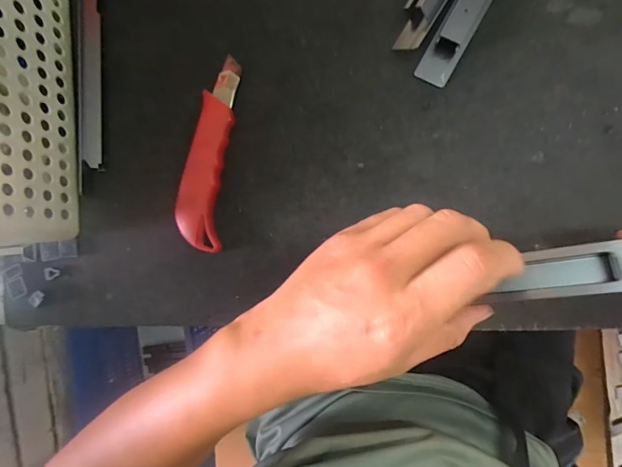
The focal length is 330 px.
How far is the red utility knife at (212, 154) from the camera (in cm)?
28.5
